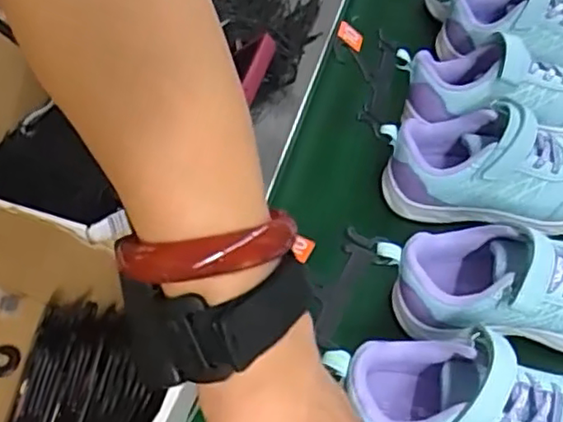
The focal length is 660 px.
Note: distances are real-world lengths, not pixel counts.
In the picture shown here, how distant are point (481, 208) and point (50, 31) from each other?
36.3 cm

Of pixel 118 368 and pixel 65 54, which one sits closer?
pixel 65 54

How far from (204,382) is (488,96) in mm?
353

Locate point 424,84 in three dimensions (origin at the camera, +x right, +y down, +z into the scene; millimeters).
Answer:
(117, -104, 535)

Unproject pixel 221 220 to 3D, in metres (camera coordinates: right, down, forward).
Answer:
(-0.022, 0.003, 0.240)

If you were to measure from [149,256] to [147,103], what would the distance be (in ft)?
0.186

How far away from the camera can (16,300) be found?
472 millimetres

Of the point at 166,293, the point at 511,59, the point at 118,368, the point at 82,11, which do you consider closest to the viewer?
the point at 82,11

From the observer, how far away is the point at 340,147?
0.545 m

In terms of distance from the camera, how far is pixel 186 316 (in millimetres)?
245

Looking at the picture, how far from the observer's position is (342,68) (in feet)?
1.643

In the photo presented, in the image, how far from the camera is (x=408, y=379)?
0.426 metres

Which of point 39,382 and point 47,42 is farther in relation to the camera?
point 39,382

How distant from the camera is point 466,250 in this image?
1.512ft

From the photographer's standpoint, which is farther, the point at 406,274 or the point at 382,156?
the point at 382,156

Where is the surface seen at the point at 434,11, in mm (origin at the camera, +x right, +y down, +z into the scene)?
(156, -203, 663)

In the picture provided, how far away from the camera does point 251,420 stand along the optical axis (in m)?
0.255

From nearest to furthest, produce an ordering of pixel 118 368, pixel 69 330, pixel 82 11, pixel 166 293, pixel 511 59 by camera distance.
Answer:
pixel 82 11, pixel 166 293, pixel 118 368, pixel 69 330, pixel 511 59

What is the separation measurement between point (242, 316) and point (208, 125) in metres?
0.069

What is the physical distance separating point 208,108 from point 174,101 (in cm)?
1.3

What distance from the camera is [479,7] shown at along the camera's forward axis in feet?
2.032

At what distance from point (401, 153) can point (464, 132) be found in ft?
0.206

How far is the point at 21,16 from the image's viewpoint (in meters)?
0.231
